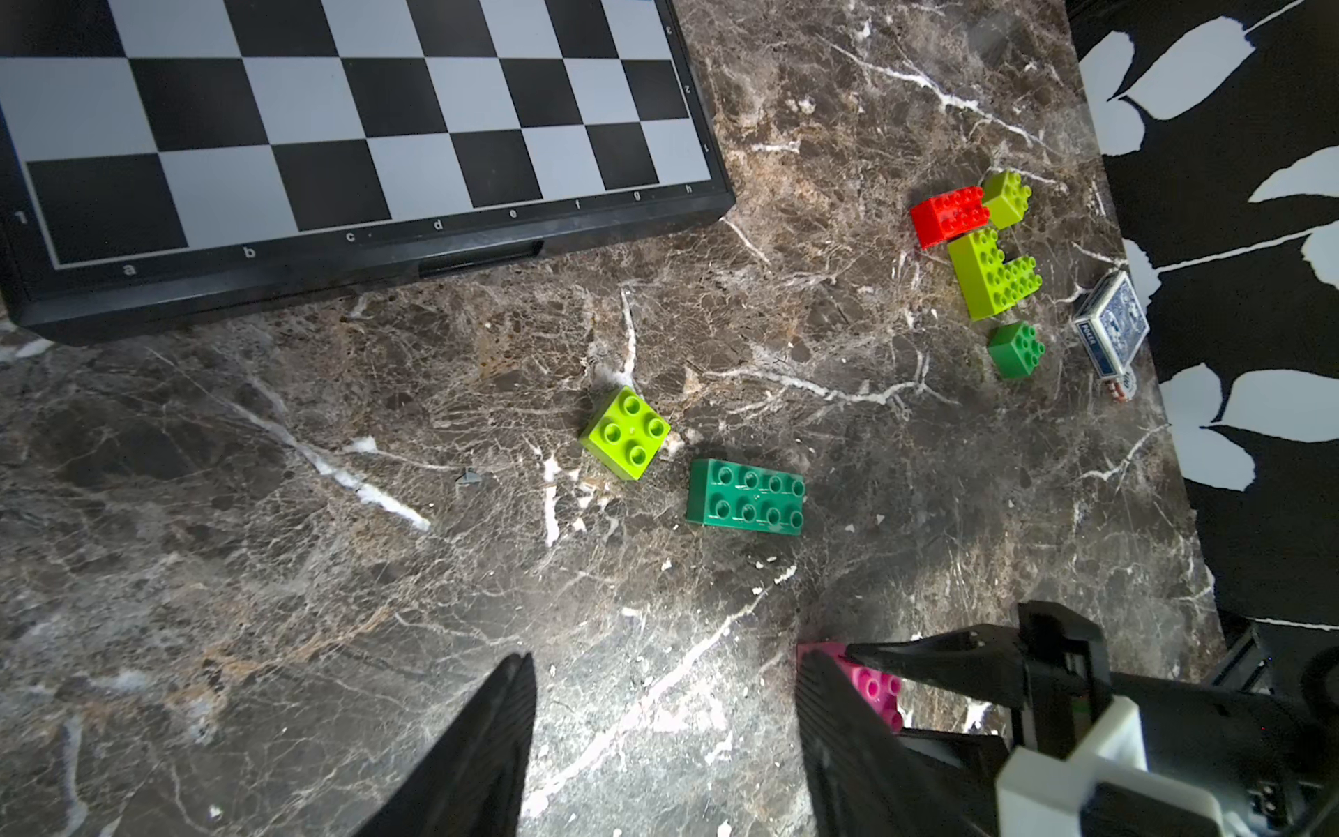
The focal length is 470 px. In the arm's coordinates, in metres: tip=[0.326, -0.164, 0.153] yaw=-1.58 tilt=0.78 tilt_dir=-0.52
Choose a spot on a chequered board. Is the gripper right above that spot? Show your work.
Chequered board: at (206, 123)
Where the gripper would land: (528, 577)
Offset right in the picture ≈ -0.124 m
Offset up in the picture ≈ 0.154 m
Picture right, in the arm's axes = (cos(yaw), sin(yaw)) = (cos(-1.58), sin(-1.58)) = (-0.009, -1.000)
Picture up, in the arm's axes = (-sin(yaw), cos(yaw)) = (1.000, -0.009)
Move = offset right · picture right + offset up · picture up = -0.124 · (-0.009, -1.000) + 0.154 · (1.000, -0.009) = (0.155, 0.123) m
New position = tip + move = (0.326, -0.164) + (0.155, 0.123) = (0.481, -0.041) m
Distance to move = √(0.155² + 0.123²) = 0.198 m
Lined up (within 0.02 m)? 0.198 ≥ 0.02, so no
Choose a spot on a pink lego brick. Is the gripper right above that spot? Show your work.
Pink lego brick: at (876, 684)
Where the gripper would land: (528, 577)
Offset right in the picture ≈ 0.171 m
Offset up in the picture ≈ -0.054 m
Picture right, in the arm's axes = (cos(yaw), sin(yaw)) = (cos(-1.58), sin(-1.58)) = (-0.009, -1.000)
Picture up, in the arm's axes = (-sin(yaw), cos(yaw)) = (1.000, -0.009)
Move = offset right · picture right + offset up · picture up = 0.171 · (-0.009, -1.000) + (-0.054) · (1.000, -0.009) = (-0.056, -0.171) m
New position = tip + move = (0.326, -0.164) + (-0.056, -0.171) = (0.270, -0.335) m
Distance to move = √((-0.056)² + (-0.171)²) = 0.180 m
Lined up (within 0.02 m)? 0.180 ≥ 0.02, so no
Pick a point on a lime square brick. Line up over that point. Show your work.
Lime square brick: at (625, 434)
Where the gripper would land: (528, 577)
Offset right in the picture ≈ 0.038 m
Offset up in the picture ≈ 0.062 m
Picture right, in the arm's axes = (cos(yaw), sin(yaw)) = (cos(-1.58), sin(-1.58)) = (-0.009, -1.000)
Picture up, in the arm's axes = (-sin(yaw), cos(yaw)) = (1.000, -0.009)
Move = offset right · picture right + offset up · picture up = 0.038 · (-0.009, -1.000) + 0.062 · (1.000, -0.009) = (0.062, -0.039) m
New position = tip + move = (0.326, -0.164) + (0.062, -0.039) = (0.388, -0.203) m
Distance to move = √(0.062² + (-0.039)²) = 0.073 m
Lined up already (within 0.02 m)? 0.073 ≥ 0.02, so no
